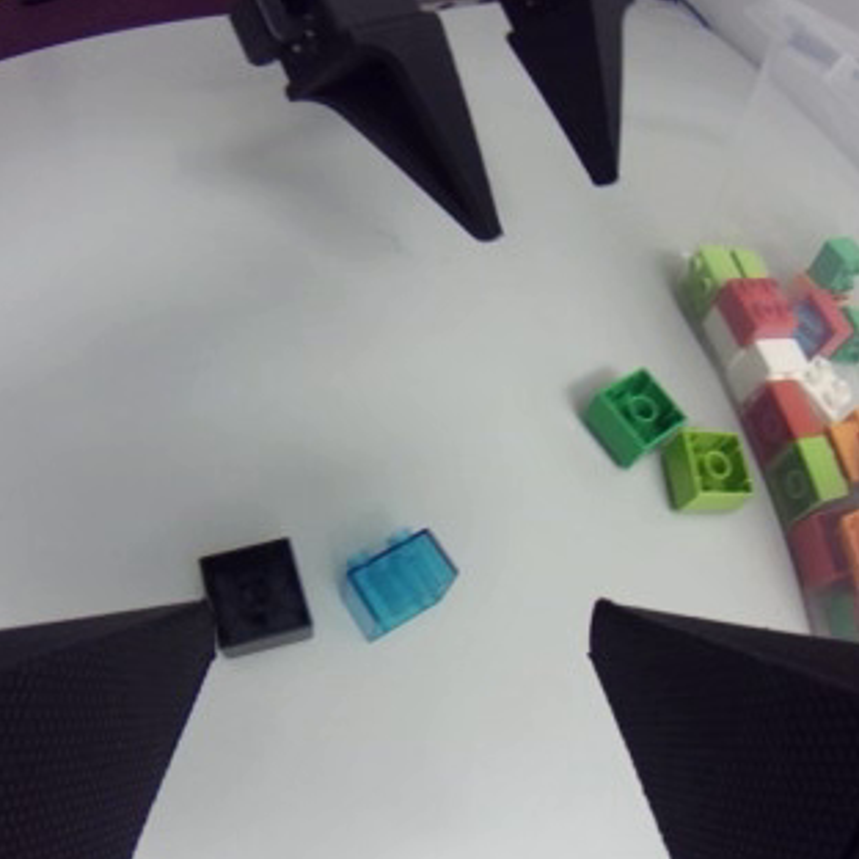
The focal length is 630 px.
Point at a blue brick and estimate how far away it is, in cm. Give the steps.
Location: (400, 582)
Opposite edges: (350, 609), (443, 551)
Apparent span = √((443 - 350)² + (609 - 551)²) = 110 px
True span ≈ 3.6 cm
Distance from the camera = focal length · true span / apparent span = 630 · 3.6 / 110 = 20.6 cm
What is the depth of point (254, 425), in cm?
24.9
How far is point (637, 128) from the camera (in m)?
0.424
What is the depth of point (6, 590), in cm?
19.9
